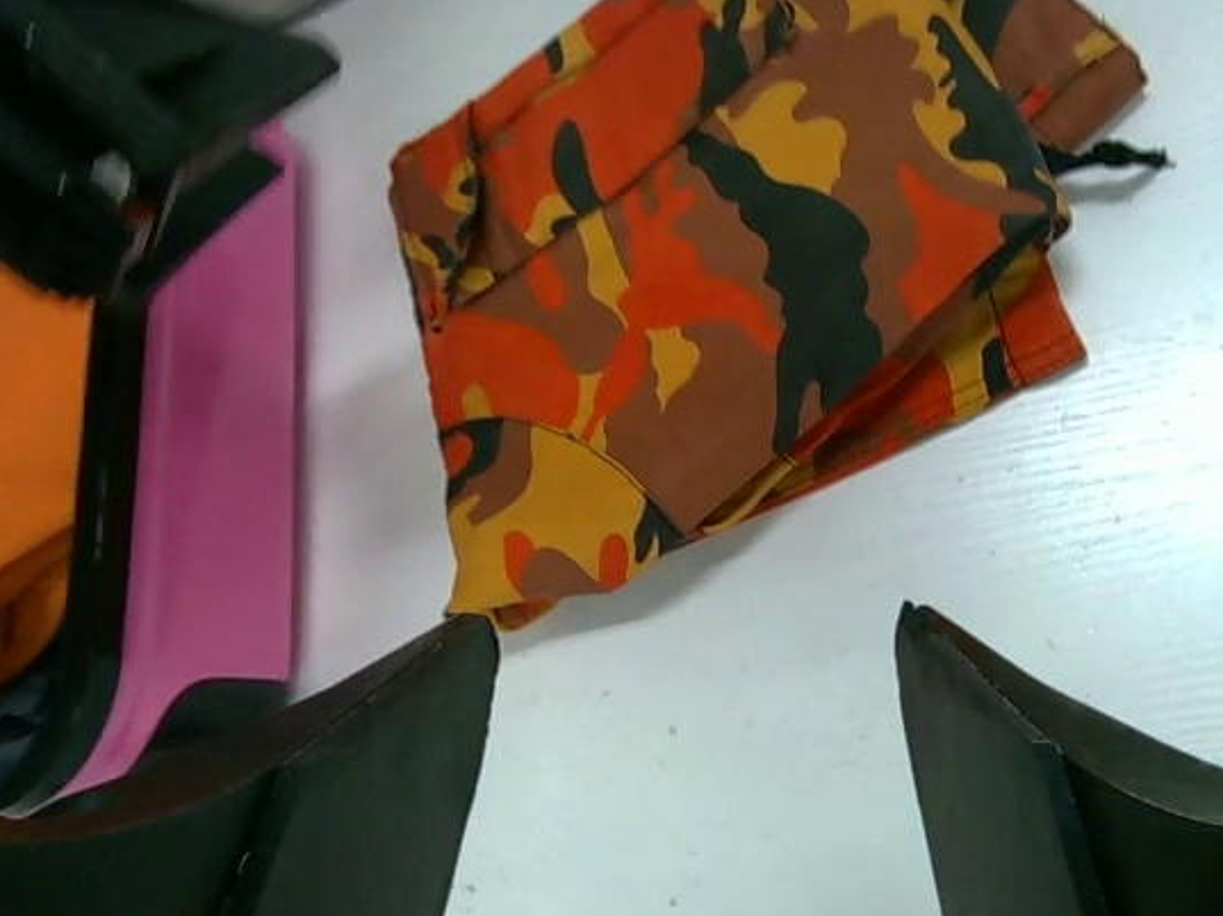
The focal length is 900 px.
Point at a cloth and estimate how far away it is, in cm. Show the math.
Location: (743, 254)
Edges: (429, 372), (1119, 41)
Apparent size = √((1119 − 429)² + (372 − 41)²) = 765 px
Physical size ≈ 30.7 cm
Distance = focal length × physical size / apparent size = 900 × 30.7 / 765 = 36.1 cm
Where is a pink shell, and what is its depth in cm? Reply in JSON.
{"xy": [222, 461], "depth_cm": 41.0}
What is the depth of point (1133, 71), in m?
0.311
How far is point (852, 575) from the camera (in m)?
0.334
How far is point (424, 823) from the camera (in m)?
0.114
